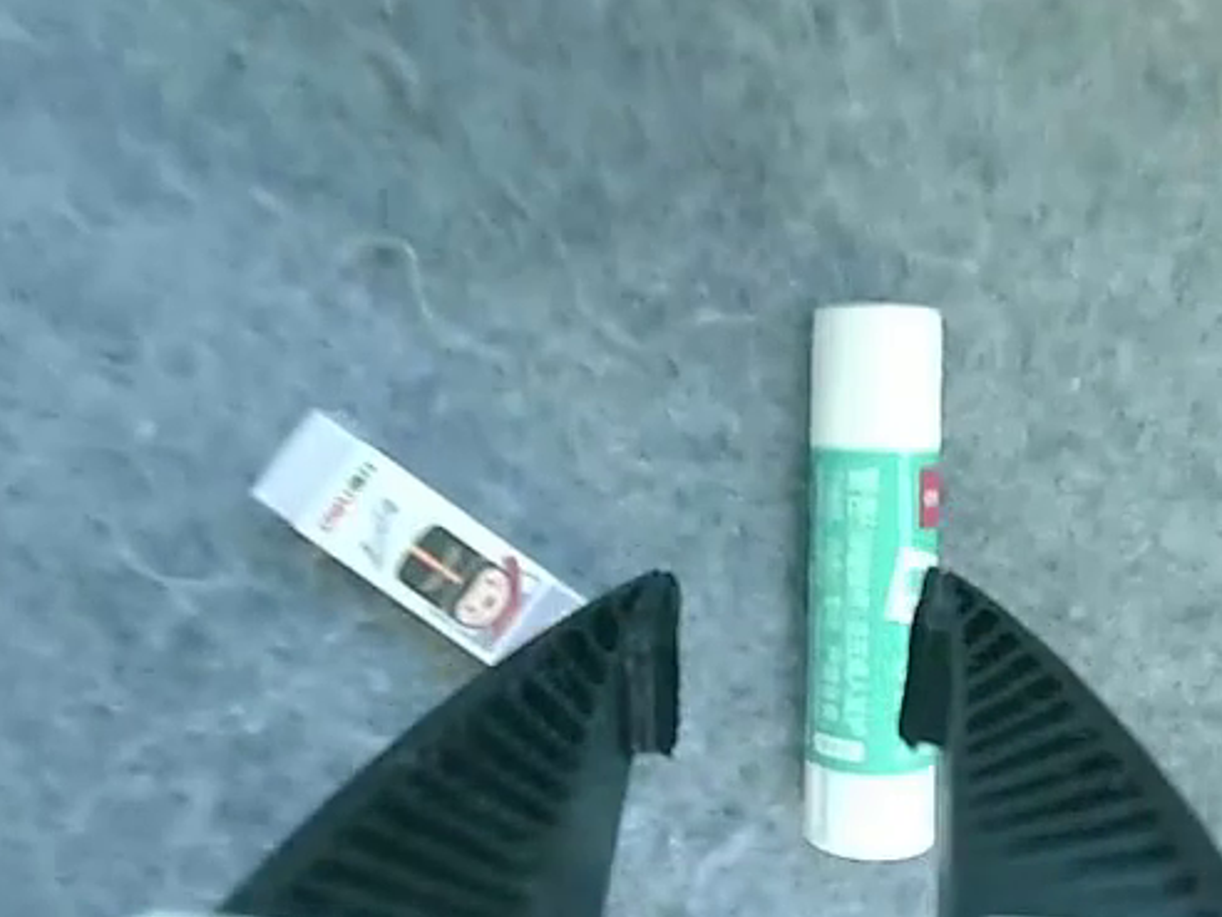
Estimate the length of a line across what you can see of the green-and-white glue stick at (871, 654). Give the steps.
Actual span ≈ 8.5 cm
Endpoints: (867, 861), (878, 304)
Span in the image = √((878 − 867)² + (861 − 304)²) = 557 px
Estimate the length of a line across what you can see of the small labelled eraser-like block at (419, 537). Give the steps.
Actual span ≈ 1.5 cm
Endpoints: (383, 589), (447, 500)
Span in the image = √((447 − 383)² + (589 − 500)²) = 110 px
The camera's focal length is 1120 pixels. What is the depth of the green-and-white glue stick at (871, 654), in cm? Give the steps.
Distance from the camera = focal length × actual span ÷ span in the image = 1120 × 8.5 ÷ 557 = 17.1 cm
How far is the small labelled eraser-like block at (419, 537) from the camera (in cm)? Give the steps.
Distance from the camera = focal length × actual span ÷ span in the image = 1120 × 1.5 ÷ 110 = 15.3 cm
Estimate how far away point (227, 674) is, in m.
0.174
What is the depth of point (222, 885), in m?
0.173
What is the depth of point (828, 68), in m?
0.186
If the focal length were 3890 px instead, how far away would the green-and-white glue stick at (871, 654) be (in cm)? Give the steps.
Distance from the camera = focal length × actual span ÷ span in the image = 3890 × 8.5 ÷ 557 = 59.4 cm
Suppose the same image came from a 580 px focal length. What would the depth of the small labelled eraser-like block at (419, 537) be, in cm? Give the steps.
Distance from the camera = focal length × actual span ÷ span in the image = 580 × 1.5 ÷ 110 = 7.9 cm
